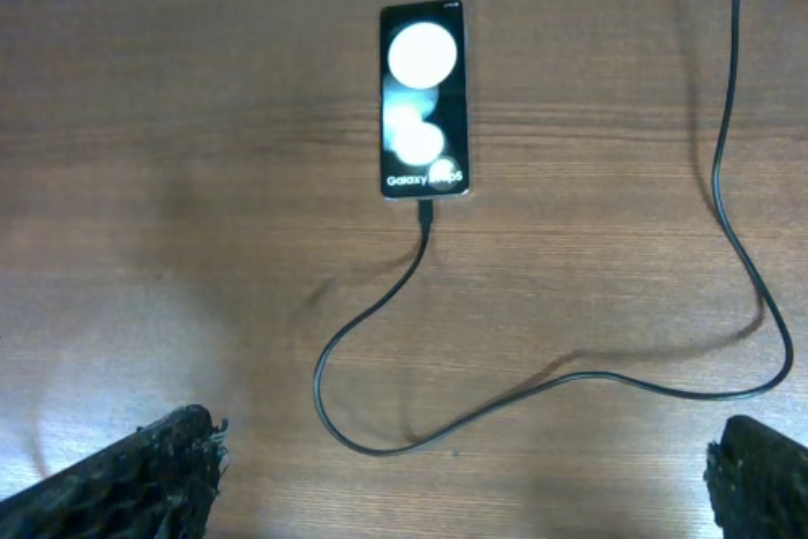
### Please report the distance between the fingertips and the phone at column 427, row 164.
Approximately 0.337 m

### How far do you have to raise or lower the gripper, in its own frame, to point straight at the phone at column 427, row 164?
Down: 0.043 m

